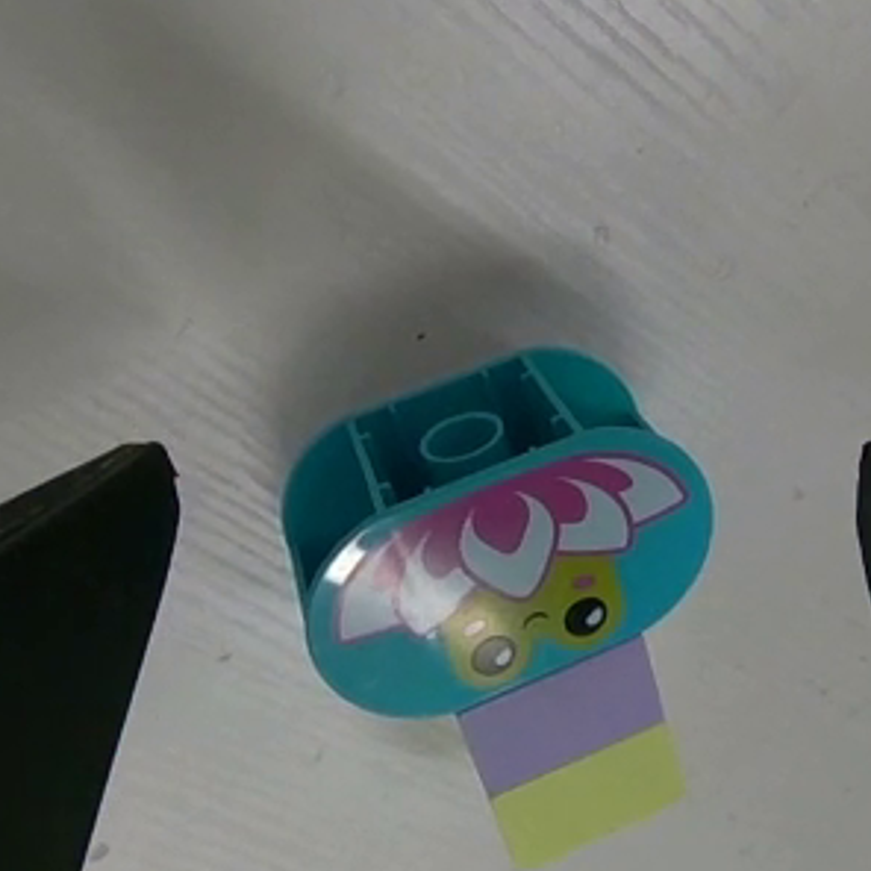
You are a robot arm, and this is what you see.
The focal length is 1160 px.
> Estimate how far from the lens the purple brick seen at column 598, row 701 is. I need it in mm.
183 mm
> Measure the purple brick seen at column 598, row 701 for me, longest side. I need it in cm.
3.1 cm
